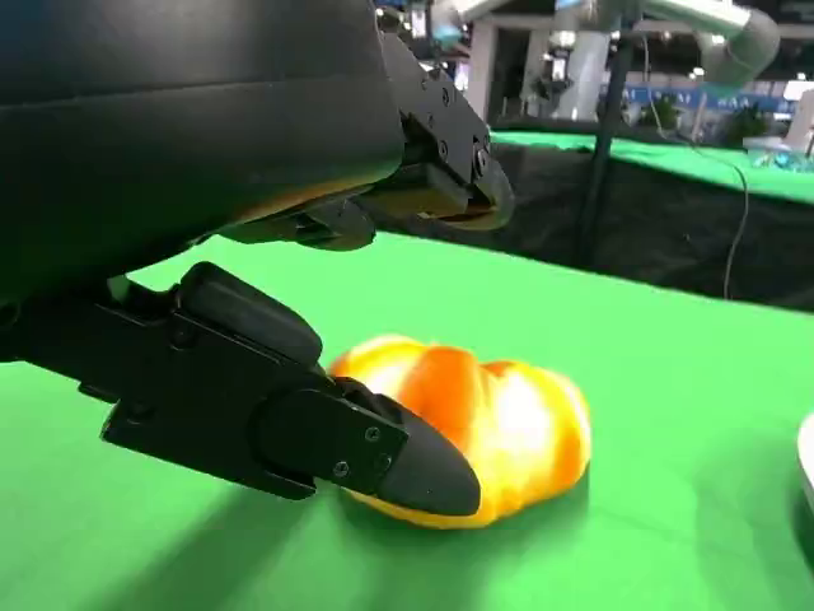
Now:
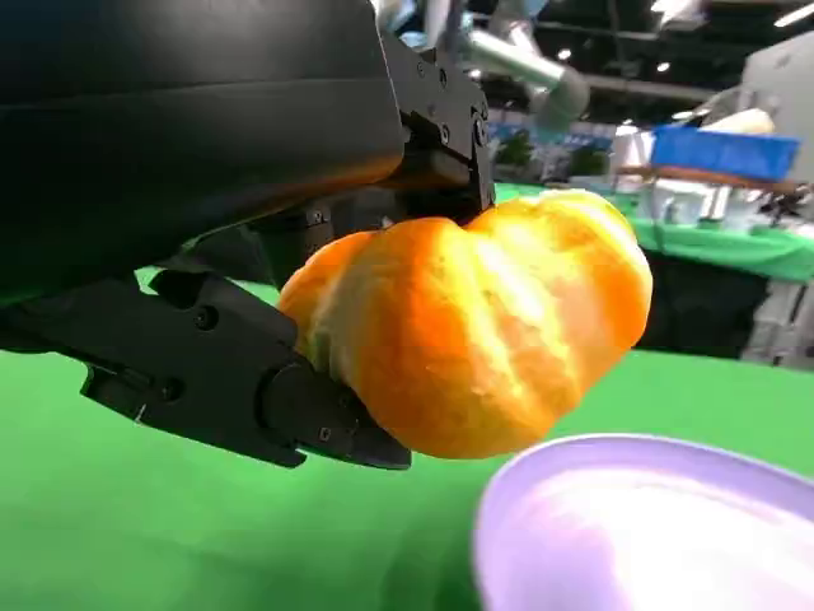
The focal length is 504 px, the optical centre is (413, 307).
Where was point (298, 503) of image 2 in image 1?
hidden
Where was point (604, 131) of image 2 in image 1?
[771, 90]
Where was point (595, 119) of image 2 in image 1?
[765, 75]
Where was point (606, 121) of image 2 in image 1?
[774, 78]
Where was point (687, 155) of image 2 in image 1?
out of view
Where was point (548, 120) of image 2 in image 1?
[724, 75]
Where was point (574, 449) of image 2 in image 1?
out of view
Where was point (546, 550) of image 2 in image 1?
out of view
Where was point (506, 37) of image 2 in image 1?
out of view
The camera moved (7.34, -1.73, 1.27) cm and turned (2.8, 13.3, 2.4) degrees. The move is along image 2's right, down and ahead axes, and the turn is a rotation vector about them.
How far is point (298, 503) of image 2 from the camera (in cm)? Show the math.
Same point in image 1: hidden, so can't triangulate
Depth ≈ 22.1 cm
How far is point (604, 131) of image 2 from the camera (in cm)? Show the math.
Same point in image 1: (771, 90)
Lens distortion: small
Without the rotation = (771, 90) rotated by (-2.8, -13.3, -2.4) degrees = (606, 132)
Disparity in x = 606 - 604 = 2 px, too small to triangulate
Depth ≈ 528.7 cm
